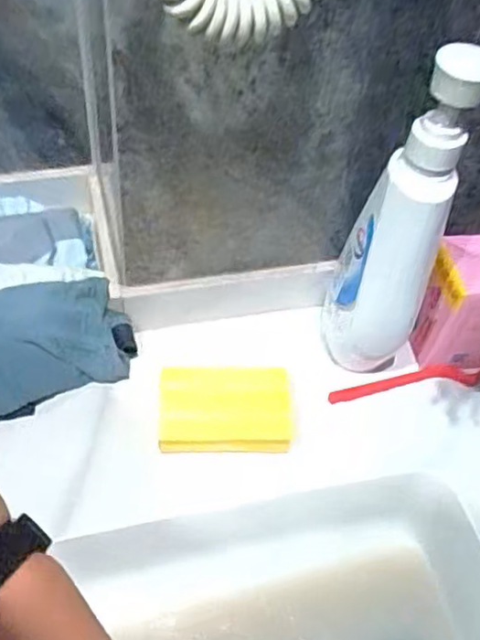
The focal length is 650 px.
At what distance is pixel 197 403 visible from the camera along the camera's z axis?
0.525m

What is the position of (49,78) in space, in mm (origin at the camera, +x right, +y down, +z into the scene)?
(-166, -204, 597)

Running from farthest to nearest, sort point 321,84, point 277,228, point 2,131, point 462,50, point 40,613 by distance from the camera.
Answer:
point 2,131 > point 277,228 > point 321,84 > point 462,50 > point 40,613

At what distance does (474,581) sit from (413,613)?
53mm

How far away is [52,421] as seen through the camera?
524mm

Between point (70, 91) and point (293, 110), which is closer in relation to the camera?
point (293, 110)

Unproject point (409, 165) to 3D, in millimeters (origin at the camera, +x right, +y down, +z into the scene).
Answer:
(112, -99, 470)

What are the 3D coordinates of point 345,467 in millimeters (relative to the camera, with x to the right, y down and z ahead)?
(85, 121, 521)

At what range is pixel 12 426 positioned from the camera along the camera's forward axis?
0.515m

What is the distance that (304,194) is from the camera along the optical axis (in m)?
0.543

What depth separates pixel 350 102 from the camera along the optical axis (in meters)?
0.496

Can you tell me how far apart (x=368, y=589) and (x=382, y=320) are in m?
0.222

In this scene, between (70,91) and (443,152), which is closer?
(443,152)

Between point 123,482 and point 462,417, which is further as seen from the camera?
point 462,417

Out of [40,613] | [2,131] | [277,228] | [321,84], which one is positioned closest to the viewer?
[40,613]

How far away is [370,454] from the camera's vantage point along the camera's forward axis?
0.533 metres

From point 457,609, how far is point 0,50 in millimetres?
586

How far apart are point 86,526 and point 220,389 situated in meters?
0.152

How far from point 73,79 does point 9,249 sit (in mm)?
155

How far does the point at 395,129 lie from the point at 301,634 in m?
0.394

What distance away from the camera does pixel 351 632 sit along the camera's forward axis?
49.3cm

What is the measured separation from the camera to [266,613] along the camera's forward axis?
1.636 ft

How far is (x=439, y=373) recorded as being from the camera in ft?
1.931
